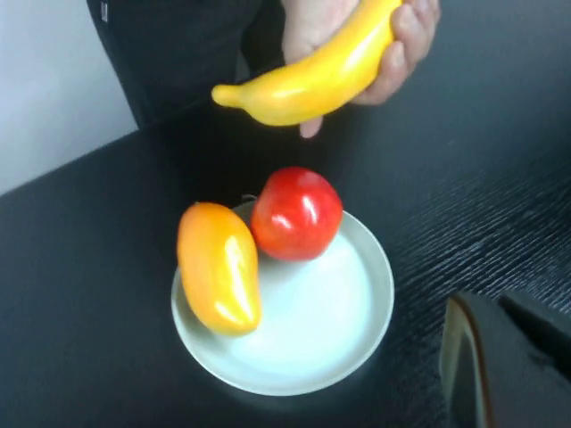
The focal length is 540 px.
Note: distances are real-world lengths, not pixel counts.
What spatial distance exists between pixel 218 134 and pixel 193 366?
0.827ft

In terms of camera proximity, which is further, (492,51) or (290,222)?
(492,51)

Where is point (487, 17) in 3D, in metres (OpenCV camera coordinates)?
(0.236, -0.241, 0.629)

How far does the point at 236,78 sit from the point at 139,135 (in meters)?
0.156

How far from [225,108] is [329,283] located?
244 millimetres

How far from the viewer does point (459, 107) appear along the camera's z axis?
0.561 meters

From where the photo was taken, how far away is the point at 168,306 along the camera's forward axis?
469 mm

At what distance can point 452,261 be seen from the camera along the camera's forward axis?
467 mm

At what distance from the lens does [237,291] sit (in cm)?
41.9

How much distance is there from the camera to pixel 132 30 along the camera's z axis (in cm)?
59.4

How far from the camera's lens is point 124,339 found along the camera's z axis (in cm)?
45.5

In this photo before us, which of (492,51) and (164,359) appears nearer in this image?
(164,359)

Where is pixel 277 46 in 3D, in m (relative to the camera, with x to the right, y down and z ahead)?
(-0.006, -0.216, 0.652)

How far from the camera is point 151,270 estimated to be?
1.608 ft

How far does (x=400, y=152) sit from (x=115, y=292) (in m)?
0.300

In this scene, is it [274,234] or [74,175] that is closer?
[274,234]

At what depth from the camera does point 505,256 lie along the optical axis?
465 mm

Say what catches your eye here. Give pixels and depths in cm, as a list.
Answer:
- plate (357, 331): 43.8 cm
